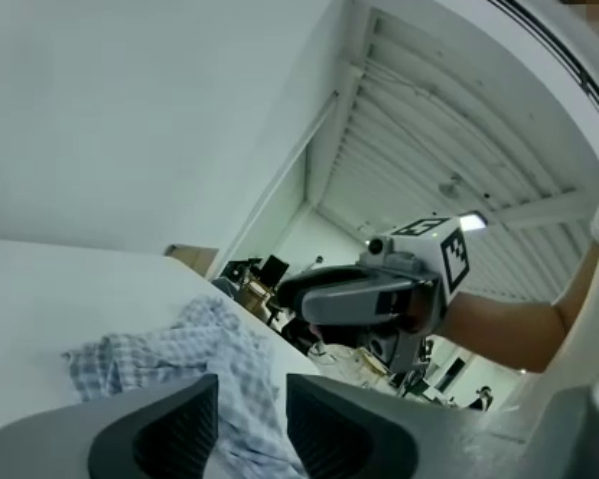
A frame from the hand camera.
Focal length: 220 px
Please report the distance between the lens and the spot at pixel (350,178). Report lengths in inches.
149.6 inches
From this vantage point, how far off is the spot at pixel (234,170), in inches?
43.3 inches
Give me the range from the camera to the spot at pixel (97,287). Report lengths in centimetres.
27.2 centimetres
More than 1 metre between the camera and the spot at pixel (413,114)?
Yes
